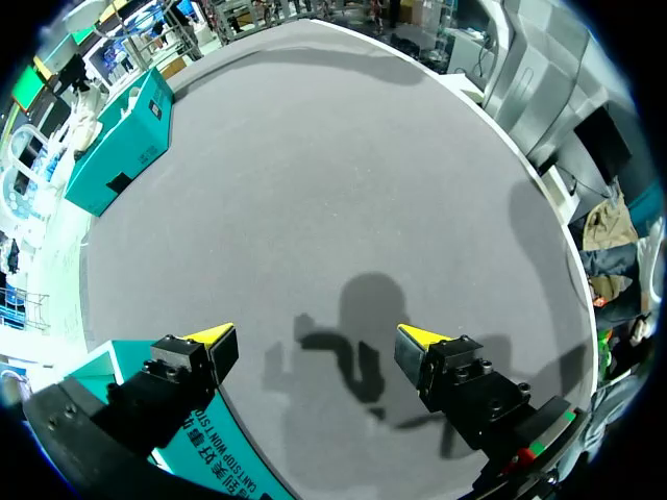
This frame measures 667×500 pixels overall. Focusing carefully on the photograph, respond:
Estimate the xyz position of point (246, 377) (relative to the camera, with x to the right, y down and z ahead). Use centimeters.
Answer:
(-9.7, 16.0, 22.6)

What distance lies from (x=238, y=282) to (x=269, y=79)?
1.488ft

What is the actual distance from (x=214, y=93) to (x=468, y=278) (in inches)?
25.95

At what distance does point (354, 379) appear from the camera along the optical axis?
0.215 m

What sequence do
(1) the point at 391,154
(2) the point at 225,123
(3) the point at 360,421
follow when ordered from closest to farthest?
(3) the point at 360,421
(1) the point at 391,154
(2) the point at 225,123

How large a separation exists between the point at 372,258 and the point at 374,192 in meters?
0.089

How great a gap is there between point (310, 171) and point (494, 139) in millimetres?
359

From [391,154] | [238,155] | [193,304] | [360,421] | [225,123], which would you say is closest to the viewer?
[360,421]

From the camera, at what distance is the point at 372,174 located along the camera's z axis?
0.285 m

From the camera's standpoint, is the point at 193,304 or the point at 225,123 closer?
the point at 193,304

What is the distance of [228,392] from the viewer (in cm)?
22.1

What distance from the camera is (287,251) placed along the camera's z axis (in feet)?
0.873

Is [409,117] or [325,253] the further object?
[409,117]

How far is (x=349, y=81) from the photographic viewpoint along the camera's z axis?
0.355 meters

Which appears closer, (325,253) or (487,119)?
(325,253)

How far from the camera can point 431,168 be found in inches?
10.99

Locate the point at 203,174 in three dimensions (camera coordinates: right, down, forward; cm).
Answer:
(-20.7, -12.6, 32.1)

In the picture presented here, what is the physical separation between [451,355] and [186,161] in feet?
1.522

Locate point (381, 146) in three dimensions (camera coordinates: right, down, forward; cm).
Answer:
(8.5, -15.2, 29.7)

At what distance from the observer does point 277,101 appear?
0.355 meters

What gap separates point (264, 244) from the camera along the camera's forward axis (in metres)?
0.272

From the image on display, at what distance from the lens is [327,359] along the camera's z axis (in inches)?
8.88

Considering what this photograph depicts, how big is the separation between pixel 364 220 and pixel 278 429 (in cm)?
29.0
